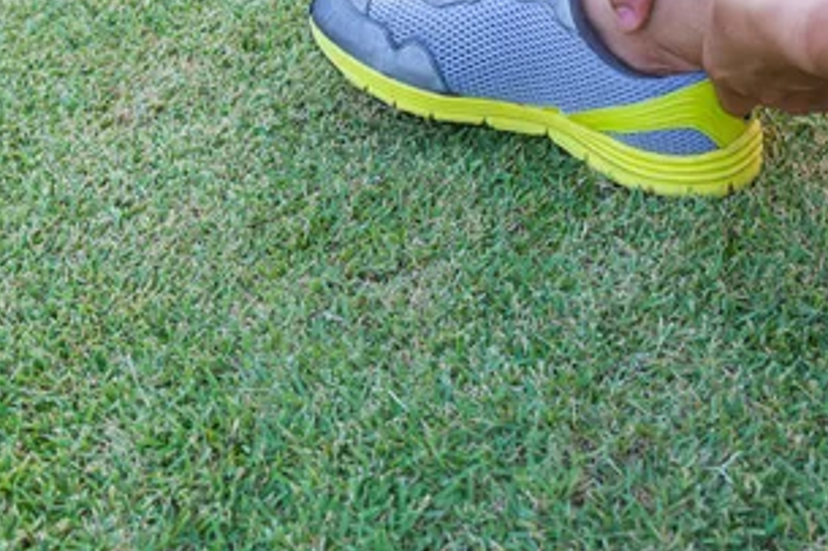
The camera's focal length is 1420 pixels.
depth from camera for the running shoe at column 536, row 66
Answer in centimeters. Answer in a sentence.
Relative to the camera, the running shoe at column 536, row 66 sits at a depth of 84.0 centimeters.
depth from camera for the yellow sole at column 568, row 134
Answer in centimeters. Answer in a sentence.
Relative to the camera, the yellow sole at column 568, row 134 sits at a depth of 84.2 centimeters.
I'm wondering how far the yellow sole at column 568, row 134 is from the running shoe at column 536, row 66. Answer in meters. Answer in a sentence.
The distance of the running shoe at column 536, row 66 from the yellow sole at column 568, row 134 is about 0.045 meters.
